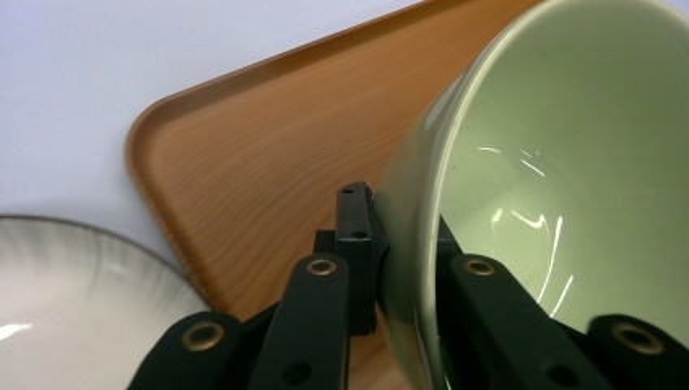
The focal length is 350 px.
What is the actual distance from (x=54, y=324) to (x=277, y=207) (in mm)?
105

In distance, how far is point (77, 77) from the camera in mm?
181

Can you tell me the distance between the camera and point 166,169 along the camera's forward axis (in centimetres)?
17.7

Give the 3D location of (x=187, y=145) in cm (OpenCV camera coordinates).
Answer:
(-8.1, -2.6, 18.4)

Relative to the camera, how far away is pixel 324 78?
8.67 inches

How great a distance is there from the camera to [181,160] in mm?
181

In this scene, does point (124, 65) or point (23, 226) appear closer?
point (23, 226)

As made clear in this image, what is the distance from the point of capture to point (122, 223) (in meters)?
0.165

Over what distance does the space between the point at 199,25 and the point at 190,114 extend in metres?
0.062

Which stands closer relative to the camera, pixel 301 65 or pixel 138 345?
pixel 138 345

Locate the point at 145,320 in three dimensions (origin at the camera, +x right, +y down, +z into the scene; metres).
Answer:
(-0.085, 0.054, 0.150)

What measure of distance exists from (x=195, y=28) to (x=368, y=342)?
0.666 feet

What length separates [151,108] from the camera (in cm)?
17.5

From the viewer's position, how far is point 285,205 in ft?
0.617

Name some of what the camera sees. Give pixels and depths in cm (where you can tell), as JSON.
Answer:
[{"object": "green bowl", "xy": [553, 187]}, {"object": "white plate", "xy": [73, 299], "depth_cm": 14.5}]

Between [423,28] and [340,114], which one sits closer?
[340,114]

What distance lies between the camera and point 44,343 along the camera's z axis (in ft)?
0.459

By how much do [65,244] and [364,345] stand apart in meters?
0.139
